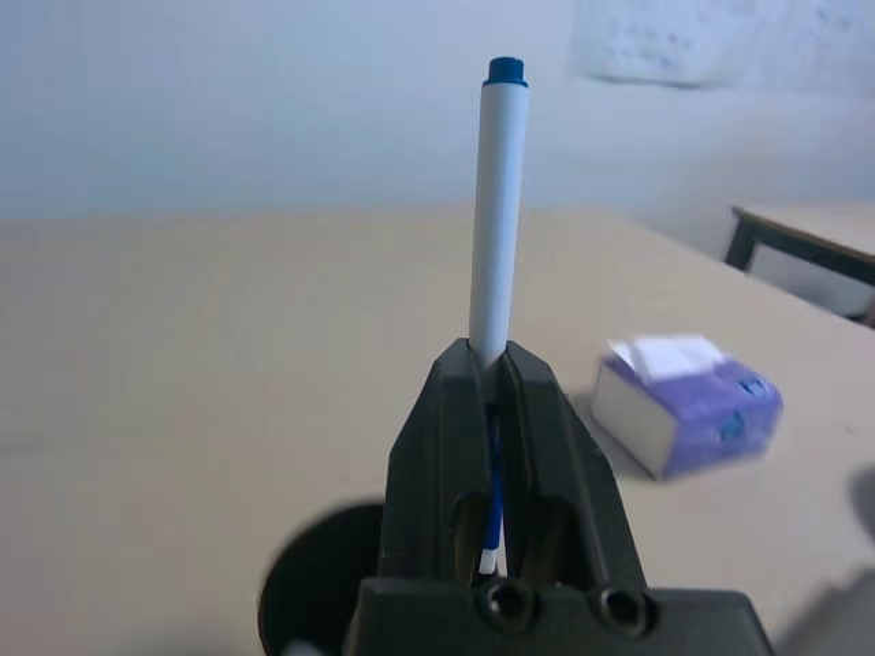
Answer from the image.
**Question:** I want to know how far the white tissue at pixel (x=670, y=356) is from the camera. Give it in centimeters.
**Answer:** Approx. 43.3 cm

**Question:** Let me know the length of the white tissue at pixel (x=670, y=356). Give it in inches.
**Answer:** Approx. 3.1 in

